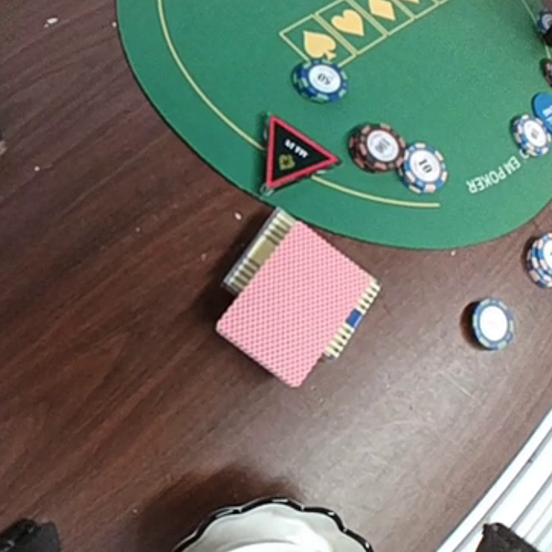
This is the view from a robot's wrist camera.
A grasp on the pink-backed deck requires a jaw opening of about 2.5 in.
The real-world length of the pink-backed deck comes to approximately 3.5 in.
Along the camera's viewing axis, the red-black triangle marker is 14.5 in out.
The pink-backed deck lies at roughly 12.7 in from the camera.
